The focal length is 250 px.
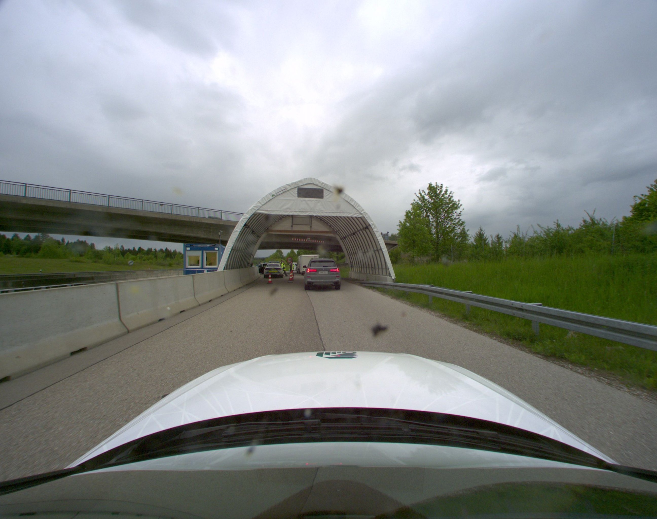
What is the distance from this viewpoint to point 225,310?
7.91 meters

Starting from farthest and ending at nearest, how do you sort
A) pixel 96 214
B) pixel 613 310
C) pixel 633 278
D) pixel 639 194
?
pixel 96 214 → pixel 639 194 → pixel 633 278 → pixel 613 310

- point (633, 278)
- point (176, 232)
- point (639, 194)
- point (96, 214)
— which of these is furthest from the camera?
point (176, 232)

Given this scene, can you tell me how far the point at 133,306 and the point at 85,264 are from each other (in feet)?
318

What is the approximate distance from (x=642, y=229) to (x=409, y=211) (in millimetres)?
17321

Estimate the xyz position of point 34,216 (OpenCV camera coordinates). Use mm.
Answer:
(-26400, -3648, 21716)

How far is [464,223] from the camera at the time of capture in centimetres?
3058

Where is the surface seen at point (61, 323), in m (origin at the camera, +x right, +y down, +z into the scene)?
(-4.67, 1.11, 4.22)

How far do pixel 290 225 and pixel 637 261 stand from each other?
22313mm

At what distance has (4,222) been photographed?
24019 millimetres

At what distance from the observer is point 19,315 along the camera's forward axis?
364 centimetres

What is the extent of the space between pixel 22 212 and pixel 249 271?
69.0ft

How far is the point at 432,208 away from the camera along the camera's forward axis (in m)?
32.6

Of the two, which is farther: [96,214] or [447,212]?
[447,212]

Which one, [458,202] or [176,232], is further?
[458,202]

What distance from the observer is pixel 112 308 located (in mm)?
5291

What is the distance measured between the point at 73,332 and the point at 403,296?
9868 mm

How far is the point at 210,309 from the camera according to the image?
817cm

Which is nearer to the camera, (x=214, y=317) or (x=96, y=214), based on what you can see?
(x=214, y=317)

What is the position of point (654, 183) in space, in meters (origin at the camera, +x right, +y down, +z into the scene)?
(16.32, -3.76, 12.49)

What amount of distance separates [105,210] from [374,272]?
25433 millimetres

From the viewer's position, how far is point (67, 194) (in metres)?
21.7

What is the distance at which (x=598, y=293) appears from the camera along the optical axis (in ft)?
16.5
